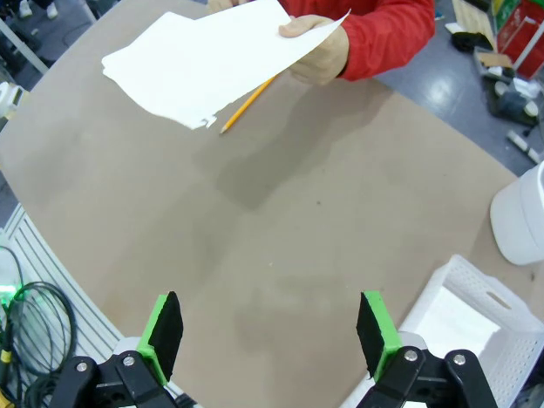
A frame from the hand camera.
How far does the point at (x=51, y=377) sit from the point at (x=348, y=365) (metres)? About 0.64 metres.
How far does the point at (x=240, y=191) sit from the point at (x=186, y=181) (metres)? About 0.09 metres.
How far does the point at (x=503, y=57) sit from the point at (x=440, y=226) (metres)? About 1.86 metres.
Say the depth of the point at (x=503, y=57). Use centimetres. About 146 centimetres.
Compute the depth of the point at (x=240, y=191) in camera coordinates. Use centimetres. About 47 centimetres.
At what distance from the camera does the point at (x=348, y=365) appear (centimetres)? About 38 centimetres.
